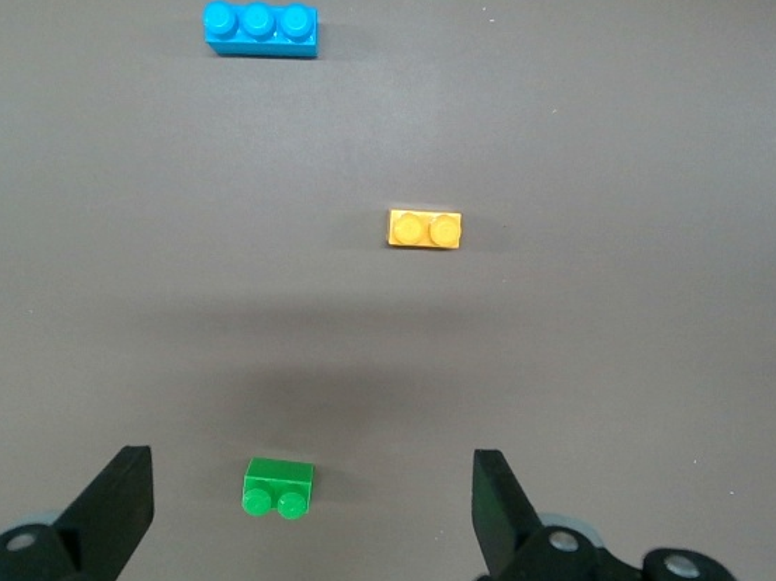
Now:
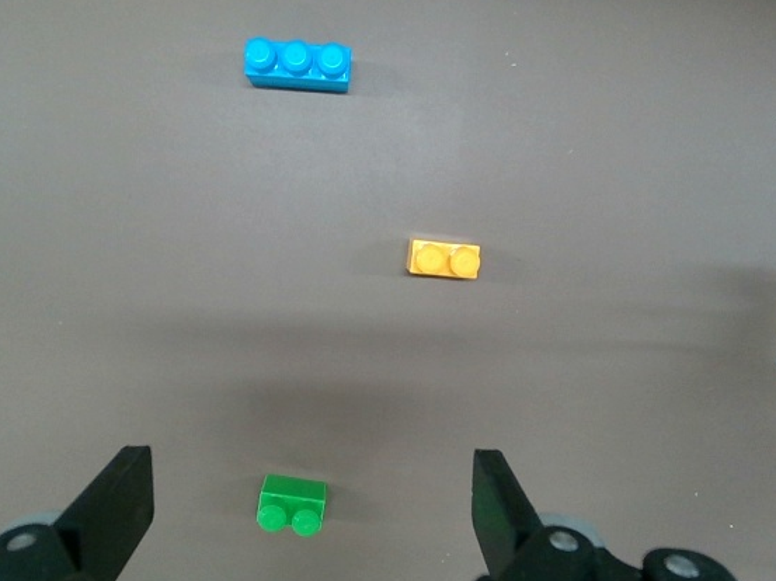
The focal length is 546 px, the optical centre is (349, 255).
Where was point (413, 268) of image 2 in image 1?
[392, 239]
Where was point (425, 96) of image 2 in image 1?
[399, 57]
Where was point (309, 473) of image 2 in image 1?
[295, 455]
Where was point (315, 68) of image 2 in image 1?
[279, 31]
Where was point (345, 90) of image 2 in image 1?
[314, 55]
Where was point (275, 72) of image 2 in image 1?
[238, 37]
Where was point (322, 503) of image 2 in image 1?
[308, 485]
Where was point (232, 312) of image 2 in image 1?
[207, 293]
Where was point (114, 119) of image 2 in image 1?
[73, 96]
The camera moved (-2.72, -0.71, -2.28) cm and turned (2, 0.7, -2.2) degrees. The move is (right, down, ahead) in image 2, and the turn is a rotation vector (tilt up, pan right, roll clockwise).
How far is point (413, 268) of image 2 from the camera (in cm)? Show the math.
Match in image 1: (392, 239)
Lens distortion: small
With the camera's turn undone = (392, 239) rotated by (-2, -0.7, 2.2) degrees = (385, 260)
Shift in x = 385 - 413 = -28 px
Pixels from centre = 385 - 349 = 36 px
Depth = (focal length * move right - pixels from centre * move ahead) / shift = (546 * (-2.72) - 36 * (-2.28)) / (-28) = (-1485.12 - (-82.08)) / (-28) = -1403.04 / (-28) = 50.1 cm
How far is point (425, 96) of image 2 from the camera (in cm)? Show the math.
Match in image 1: (399, 57)
Lens distortion: small
With the camera's turn undone = (399, 57) rotated by (-2, -0.7, 2.2) degrees = (399, 80)
Shift in x = 399 - 425 = -26 px
Pixels from centre = 399 - 349 = 50 px
Depth = (focal length * move right - pixels from centre * move ahead) / shift = (546 * (-2.72) - 50 * (-2.28)) / (-26) = (-1485.12 - (-114)) / (-26) = -1371.12 / (-26) = 52.7 cm
